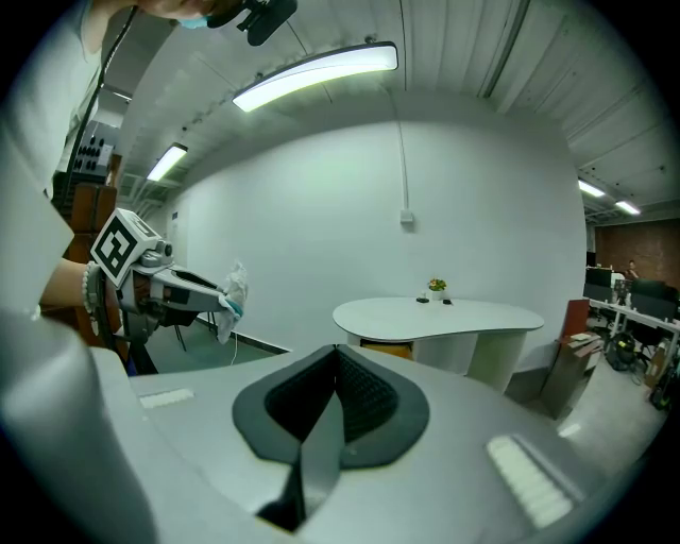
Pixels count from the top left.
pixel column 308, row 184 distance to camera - 126.1 centimetres
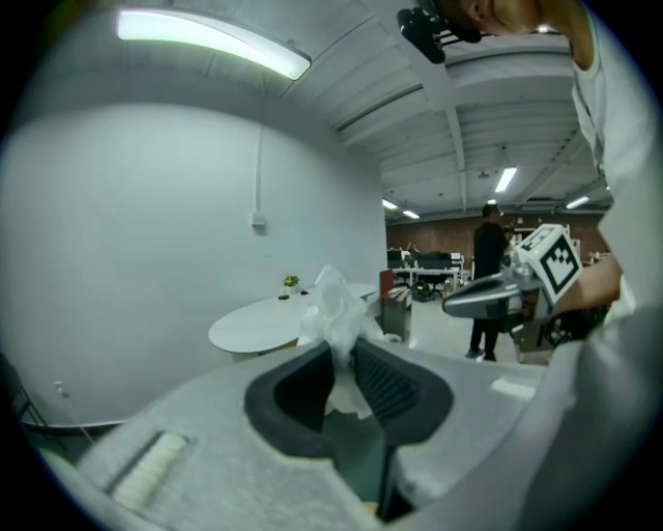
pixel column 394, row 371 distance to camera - 6.3 centimetres
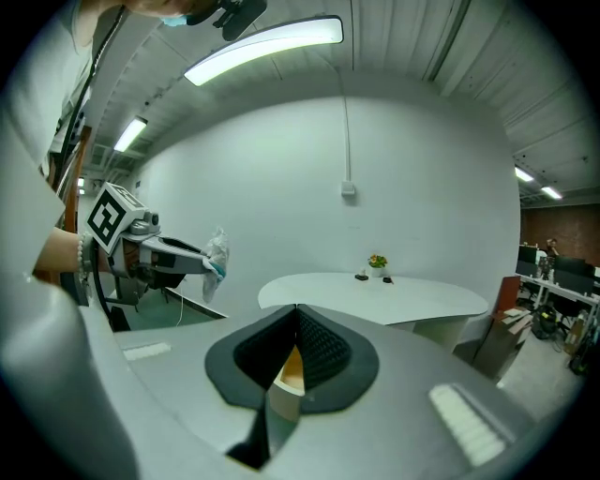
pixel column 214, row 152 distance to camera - 119.2 centimetres
